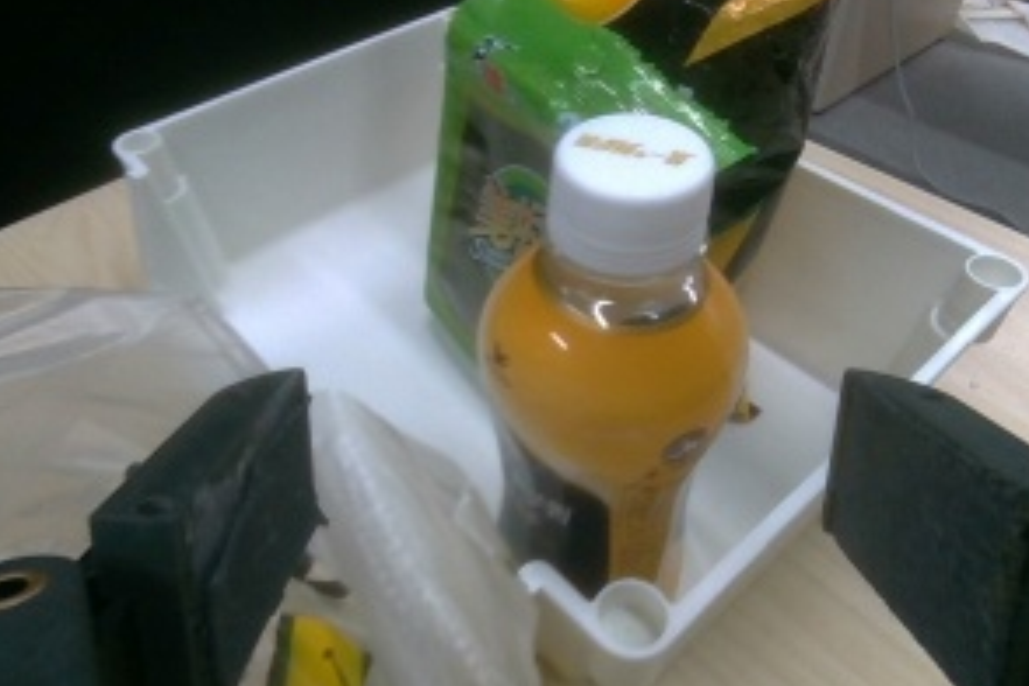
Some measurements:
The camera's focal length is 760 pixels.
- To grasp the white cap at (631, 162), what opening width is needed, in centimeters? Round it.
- 3 centimeters.
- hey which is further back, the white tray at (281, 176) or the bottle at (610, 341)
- The white tray.
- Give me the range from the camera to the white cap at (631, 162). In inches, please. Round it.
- 5 inches.
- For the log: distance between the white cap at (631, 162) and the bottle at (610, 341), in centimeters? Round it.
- 3 centimeters.
